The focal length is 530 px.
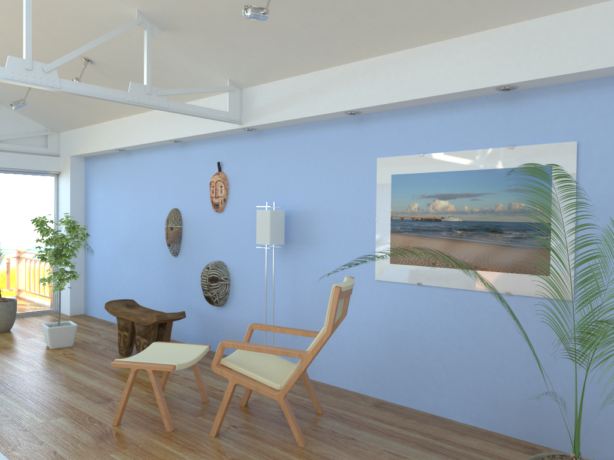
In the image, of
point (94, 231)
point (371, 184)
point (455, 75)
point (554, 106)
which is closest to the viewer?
point (554, 106)

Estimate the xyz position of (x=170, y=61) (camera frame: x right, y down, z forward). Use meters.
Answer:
(-1.20, -1.49, 4.69)

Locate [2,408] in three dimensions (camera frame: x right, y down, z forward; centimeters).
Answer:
(-217, 127, 378)

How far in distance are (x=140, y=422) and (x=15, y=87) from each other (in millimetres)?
4651

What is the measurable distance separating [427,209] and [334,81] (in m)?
1.23

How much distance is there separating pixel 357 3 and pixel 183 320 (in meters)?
3.85

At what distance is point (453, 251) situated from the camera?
144 inches

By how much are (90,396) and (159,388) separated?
0.95 m

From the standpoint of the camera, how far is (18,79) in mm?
3451

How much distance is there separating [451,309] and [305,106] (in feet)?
6.42

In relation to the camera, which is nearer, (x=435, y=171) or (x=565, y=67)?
(x=565, y=67)

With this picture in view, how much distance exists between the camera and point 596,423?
3.05 m

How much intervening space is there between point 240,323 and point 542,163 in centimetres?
313

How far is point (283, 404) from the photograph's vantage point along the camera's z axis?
3.22 metres

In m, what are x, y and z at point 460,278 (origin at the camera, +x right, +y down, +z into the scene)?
(1.04, 0.33, 3.61)

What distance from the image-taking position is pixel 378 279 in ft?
13.3

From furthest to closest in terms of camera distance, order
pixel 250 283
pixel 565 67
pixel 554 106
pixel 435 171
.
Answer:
pixel 250 283, pixel 435 171, pixel 554 106, pixel 565 67

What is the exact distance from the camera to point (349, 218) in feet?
14.0

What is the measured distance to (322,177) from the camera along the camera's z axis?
4.45 meters

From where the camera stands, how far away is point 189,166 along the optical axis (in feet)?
18.8

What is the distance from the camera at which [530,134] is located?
3.30 metres

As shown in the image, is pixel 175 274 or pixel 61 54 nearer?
pixel 61 54

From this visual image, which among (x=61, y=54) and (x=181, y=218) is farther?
(x=181, y=218)
